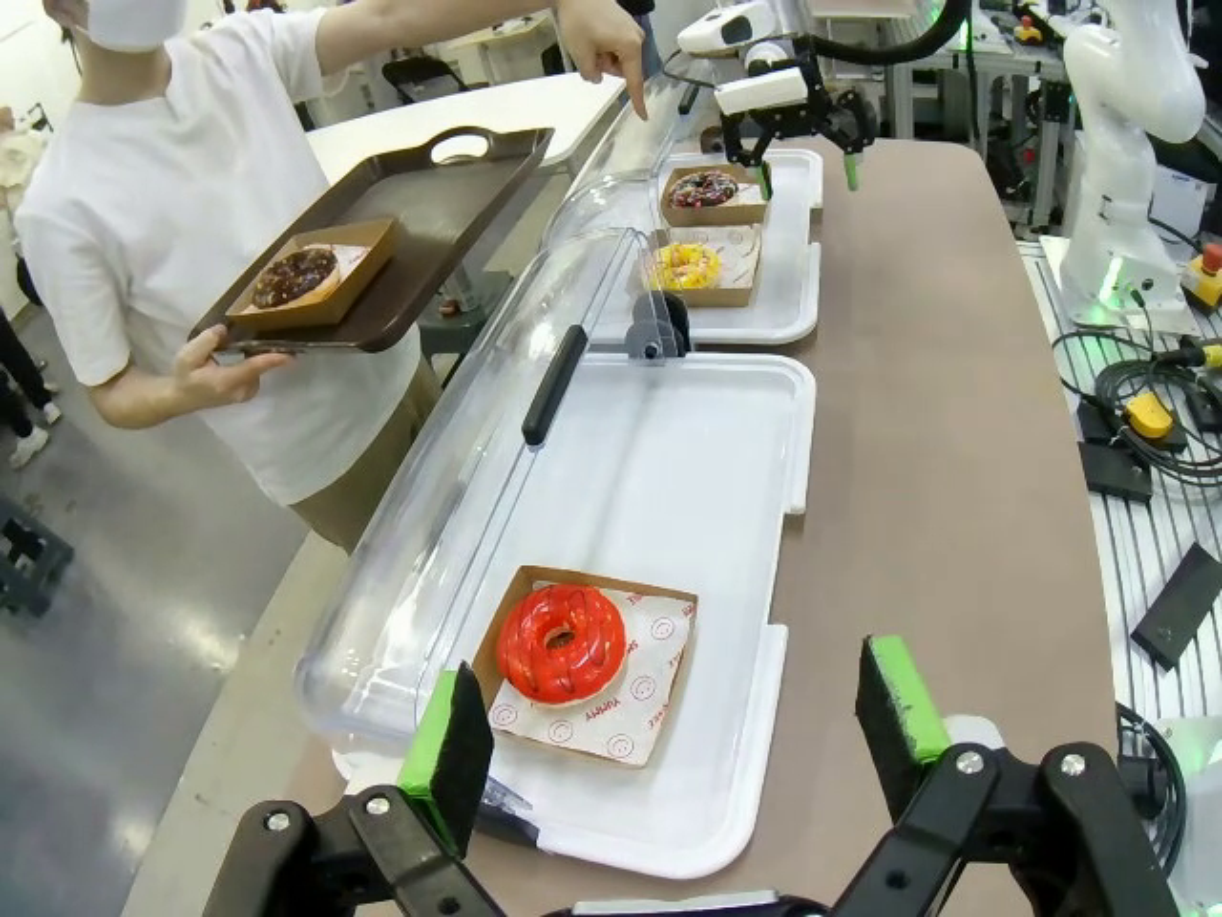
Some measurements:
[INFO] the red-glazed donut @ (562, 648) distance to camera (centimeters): 47
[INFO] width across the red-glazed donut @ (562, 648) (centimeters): 9
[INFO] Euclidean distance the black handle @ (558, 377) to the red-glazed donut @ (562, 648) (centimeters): 19
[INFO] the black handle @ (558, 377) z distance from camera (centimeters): 40
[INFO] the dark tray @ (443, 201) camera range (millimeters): 681
